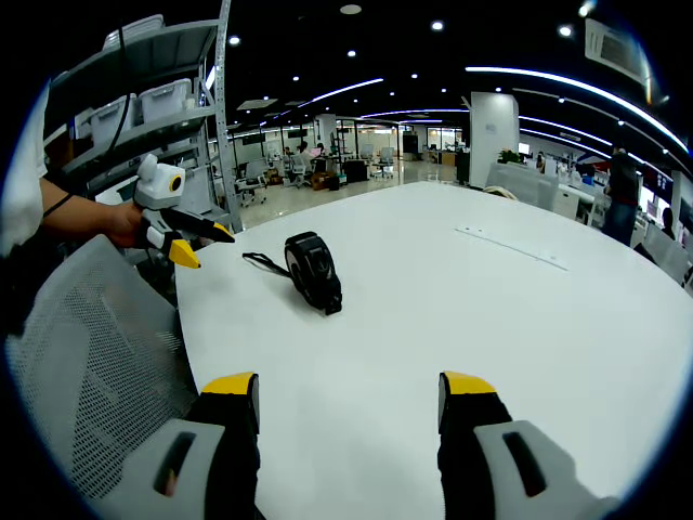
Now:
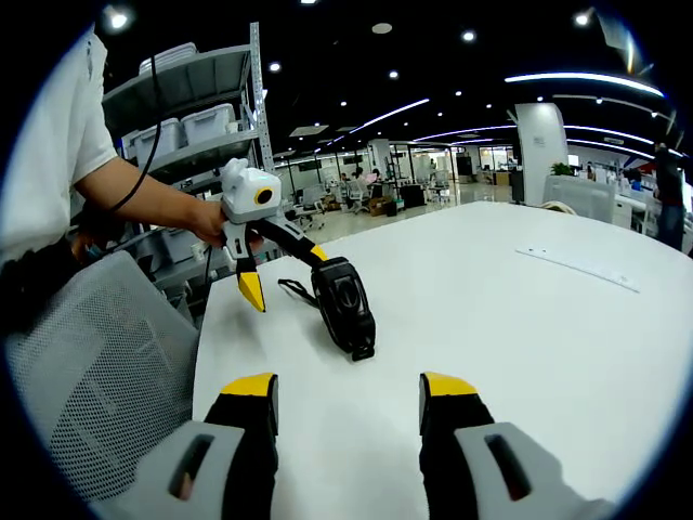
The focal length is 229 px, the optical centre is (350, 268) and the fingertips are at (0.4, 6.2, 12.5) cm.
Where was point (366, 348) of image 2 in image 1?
[334, 304]
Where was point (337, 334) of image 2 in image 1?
[311, 294]
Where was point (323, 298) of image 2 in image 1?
[298, 265]
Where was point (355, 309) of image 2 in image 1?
[326, 273]
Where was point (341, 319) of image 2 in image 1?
[315, 281]
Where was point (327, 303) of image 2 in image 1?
[302, 269]
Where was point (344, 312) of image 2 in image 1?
[318, 276]
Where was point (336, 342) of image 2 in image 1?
[308, 301]
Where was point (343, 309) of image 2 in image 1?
[317, 273]
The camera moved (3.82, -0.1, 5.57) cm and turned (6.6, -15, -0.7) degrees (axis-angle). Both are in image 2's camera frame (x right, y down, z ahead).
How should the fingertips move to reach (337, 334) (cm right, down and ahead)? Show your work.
Match in image 1: (311, 294)
Lens distortion: small
With the camera's turn undone = (311, 294) rotated by (-6.6, 15, 0.7) degrees = (371, 321)
Disparity in x = 371 − 337 = 34 px
Pixels from centre = 371 − 350 = 21 px
Depth = (focal length × move right − pixels from centre × move ahead) / disparity = (229 × 3.82 − 21 × 5.57) / 34 = (874.78 − 116.97) / 34 = 757.81 / 34 = 22.3 cm
Right of the camera ≈ -1.3 cm
Down from the camera ≈ 6.6 cm
Offset = (right, down, depth) − fingertips = (-1.3, 6.6, 22.3) − (0.4, 6.2, 12.5) = (-1.7, 0.4, 9.8) cm
Would closing now pinch that exact spot? no
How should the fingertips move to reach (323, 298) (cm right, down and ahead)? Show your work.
Match in image 1: (298, 265)
Lens distortion: small
With the camera's turn undone = (298, 265) rotated by (-6.6, 15, 0.7) degrees = (359, 291)
Disparity in x = 359 − 323 = 36 px
Pixels from centre = 359 − 350 = 9 px
Depth = (focal length × move right − pixels from centre × move ahead) / disparity = (229 × 3.82 − 9 × 5.57) / 36 = (874.78 − 50.13) / 36 = 824.65 / 36 = 22.9 cm
Right of the camera = (x − centre x) × depth / focal length = (323 − 350) × 22.9 / 229 = -2.7 cm
Down from the camera = (y − centre y) × depth / focal length = (298 − 268) × 22.9 / 229 = 3.0 cm
Offset = (right, down, depth) − fingertips = (-2.7, 3.0, 22.9) − (0.4, 6.2, 12.5) = (-3.1, -3.2, 10.4) cm
Would closing now pinch that exact spot? no
